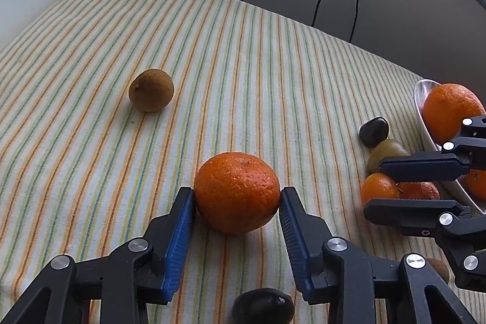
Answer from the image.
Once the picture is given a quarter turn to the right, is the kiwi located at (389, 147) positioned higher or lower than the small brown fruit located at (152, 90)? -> Lower
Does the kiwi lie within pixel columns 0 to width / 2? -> No
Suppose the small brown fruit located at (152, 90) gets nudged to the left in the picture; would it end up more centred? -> No
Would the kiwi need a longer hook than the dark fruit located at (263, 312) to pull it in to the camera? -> Yes
